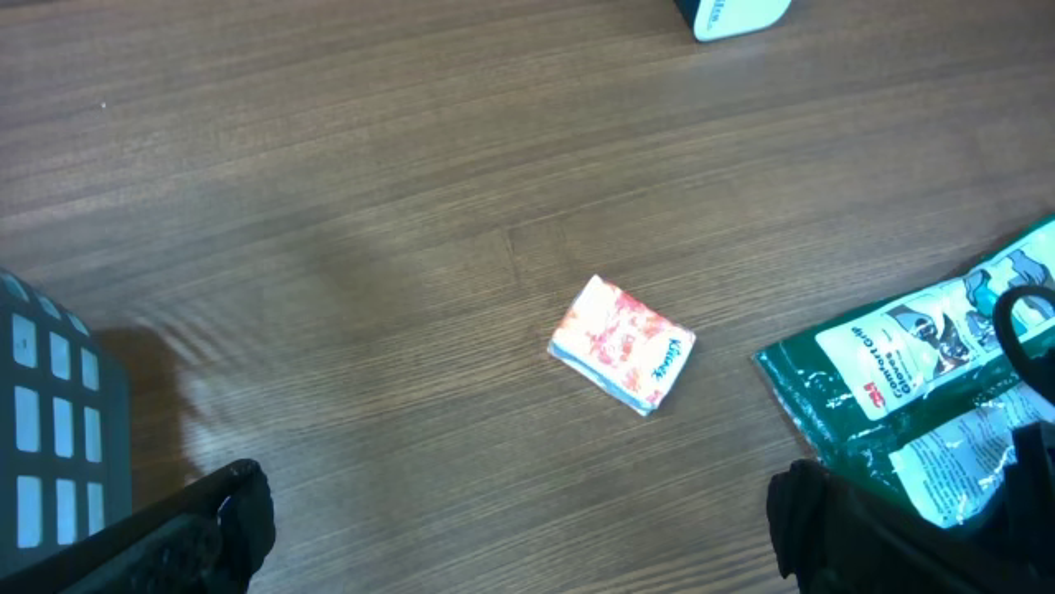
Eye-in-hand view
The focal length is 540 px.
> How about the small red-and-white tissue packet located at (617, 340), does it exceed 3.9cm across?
yep
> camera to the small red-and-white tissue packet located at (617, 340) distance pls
It's roughly 31.6cm from the lens.
